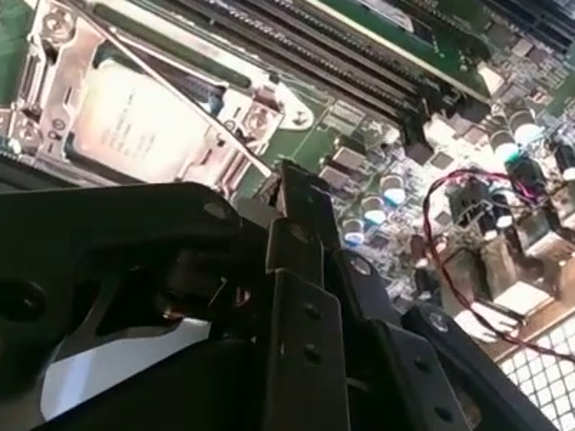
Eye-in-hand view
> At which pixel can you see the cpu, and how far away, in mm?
(136,122), 190 mm
